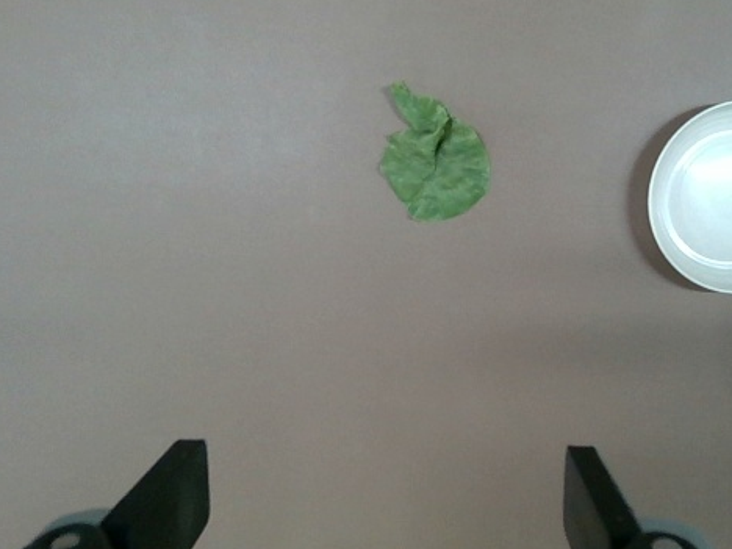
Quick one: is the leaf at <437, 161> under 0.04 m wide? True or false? False
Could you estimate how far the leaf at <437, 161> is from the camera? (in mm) 625 mm
